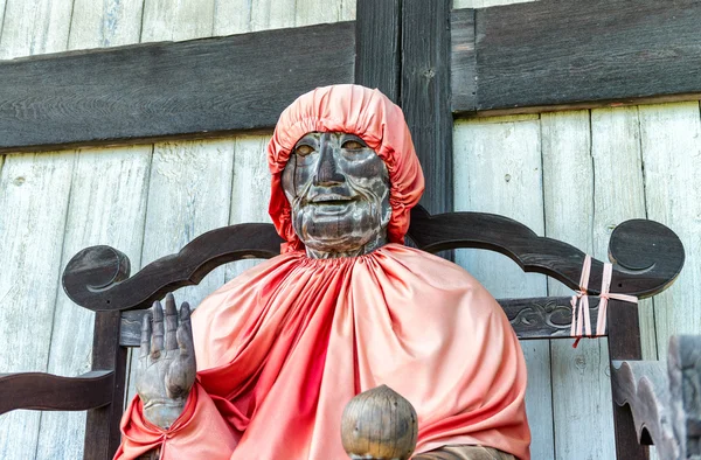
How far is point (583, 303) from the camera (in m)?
2.03
